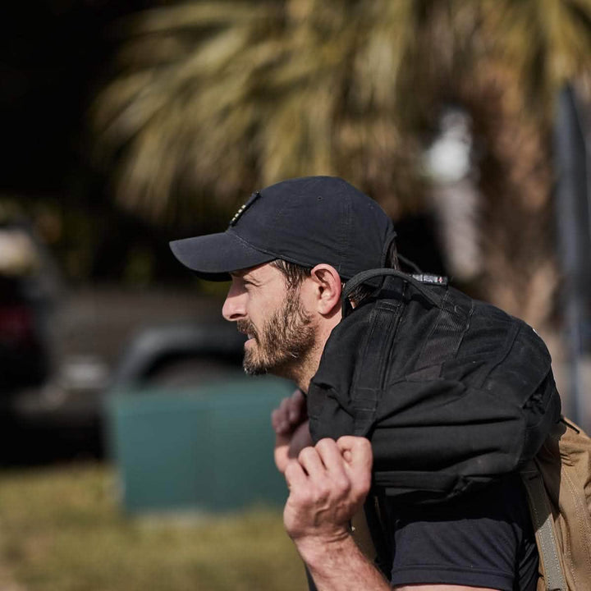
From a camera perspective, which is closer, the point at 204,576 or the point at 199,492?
the point at 204,576

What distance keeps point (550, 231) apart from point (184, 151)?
7.49 feet

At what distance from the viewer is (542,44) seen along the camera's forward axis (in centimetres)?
1080

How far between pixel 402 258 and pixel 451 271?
12.1m

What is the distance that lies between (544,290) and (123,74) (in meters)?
4.72

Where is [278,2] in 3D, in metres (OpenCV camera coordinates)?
(-0.10, -1.69, 12.71)

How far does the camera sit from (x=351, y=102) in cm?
1181

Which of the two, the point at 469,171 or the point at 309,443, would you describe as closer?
the point at 309,443

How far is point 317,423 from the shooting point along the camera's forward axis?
3619 millimetres

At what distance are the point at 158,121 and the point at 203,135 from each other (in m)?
0.59

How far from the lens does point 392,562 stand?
391 centimetres

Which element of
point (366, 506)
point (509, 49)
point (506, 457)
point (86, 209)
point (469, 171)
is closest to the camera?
point (506, 457)

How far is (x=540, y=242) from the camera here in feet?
40.1

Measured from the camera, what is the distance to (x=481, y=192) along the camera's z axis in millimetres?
12898

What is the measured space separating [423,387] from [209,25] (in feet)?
32.9

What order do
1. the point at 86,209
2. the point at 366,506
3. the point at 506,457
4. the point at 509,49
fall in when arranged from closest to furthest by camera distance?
the point at 506,457 → the point at 366,506 → the point at 509,49 → the point at 86,209

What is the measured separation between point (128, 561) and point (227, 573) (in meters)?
0.75

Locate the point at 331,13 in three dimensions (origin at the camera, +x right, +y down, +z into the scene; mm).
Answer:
(193, -1527, 11891)

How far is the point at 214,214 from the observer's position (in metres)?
14.5

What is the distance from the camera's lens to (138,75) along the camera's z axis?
1414cm

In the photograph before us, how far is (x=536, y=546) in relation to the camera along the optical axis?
373 centimetres

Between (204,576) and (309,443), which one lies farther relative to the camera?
(204,576)

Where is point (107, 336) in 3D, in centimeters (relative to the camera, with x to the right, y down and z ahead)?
(-146, 32, 1697)
